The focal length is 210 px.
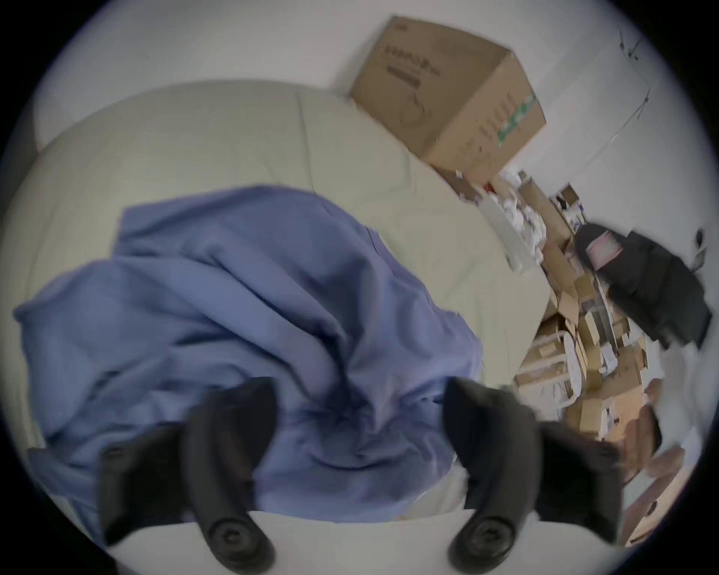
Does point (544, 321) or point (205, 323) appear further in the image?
point (544, 321)

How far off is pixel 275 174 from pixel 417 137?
1.749 feet

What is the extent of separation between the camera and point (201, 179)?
0.211 meters

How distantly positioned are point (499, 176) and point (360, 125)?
101.5cm

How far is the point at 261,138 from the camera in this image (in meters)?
0.299

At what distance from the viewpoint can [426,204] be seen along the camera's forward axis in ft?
1.382

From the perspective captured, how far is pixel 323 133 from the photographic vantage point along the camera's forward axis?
0.394m

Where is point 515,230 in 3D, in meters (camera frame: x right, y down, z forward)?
(0.488, -0.182, 0.540)

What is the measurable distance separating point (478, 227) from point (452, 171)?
1.020 feet

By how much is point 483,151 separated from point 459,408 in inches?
34.99

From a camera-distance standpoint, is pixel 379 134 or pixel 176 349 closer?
pixel 176 349

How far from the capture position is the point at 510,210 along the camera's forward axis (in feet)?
1.906

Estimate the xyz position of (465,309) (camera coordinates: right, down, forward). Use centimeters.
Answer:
(17.1, 3.3, 31.8)

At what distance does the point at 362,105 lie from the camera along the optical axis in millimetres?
689

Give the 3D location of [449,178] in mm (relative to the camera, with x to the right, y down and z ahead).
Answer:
(304, -377, 623)

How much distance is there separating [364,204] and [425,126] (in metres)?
0.475

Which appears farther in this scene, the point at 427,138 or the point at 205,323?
the point at 427,138

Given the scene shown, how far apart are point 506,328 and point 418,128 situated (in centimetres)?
64.0

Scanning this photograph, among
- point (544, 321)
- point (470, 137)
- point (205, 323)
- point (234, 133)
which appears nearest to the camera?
point (205, 323)

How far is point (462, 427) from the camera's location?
7.4 centimetres

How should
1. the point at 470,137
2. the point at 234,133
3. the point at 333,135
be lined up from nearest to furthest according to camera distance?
1. the point at 234,133
2. the point at 333,135
3. the point at 470,137

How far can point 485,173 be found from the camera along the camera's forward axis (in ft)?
2.480

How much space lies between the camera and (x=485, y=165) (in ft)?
2.284
